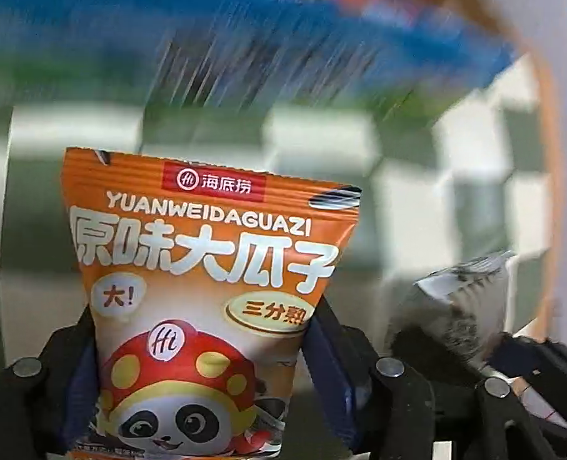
camera depth of the spot at pixel (120,119):
20.8 centimetres
camera-nearest of the spot at pixel (517,145) and the spot at pixel (221,307):
the spot at pixel (221,307)
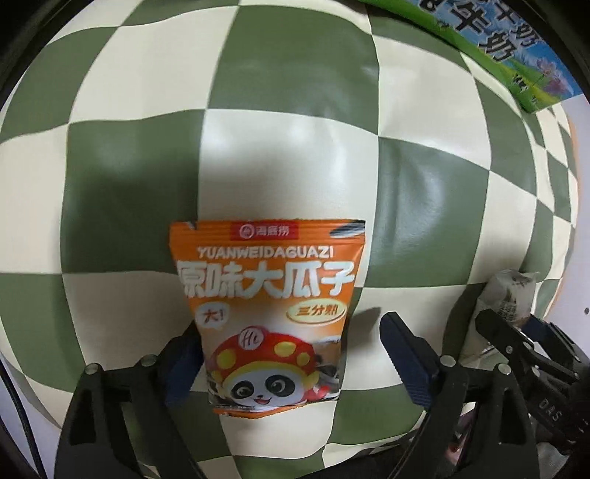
camera depth of the spot at pixel (236,310):
8.2 centimetres
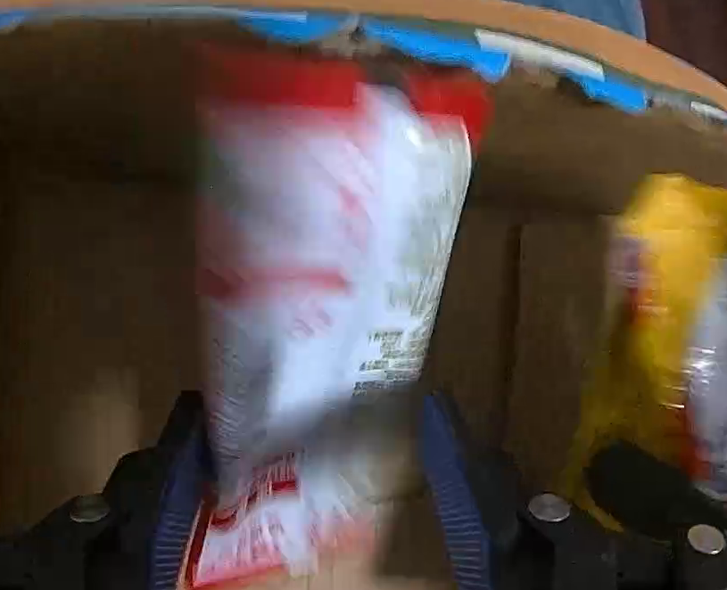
camera depth of the spot at pixel (595,321):
18.8 centimetres
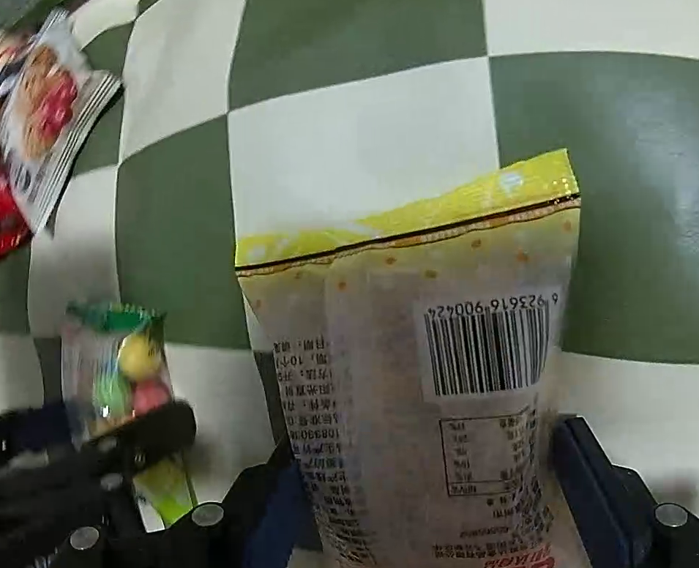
camera depth of the spot at pixel (172,432):
14.4 centimetres
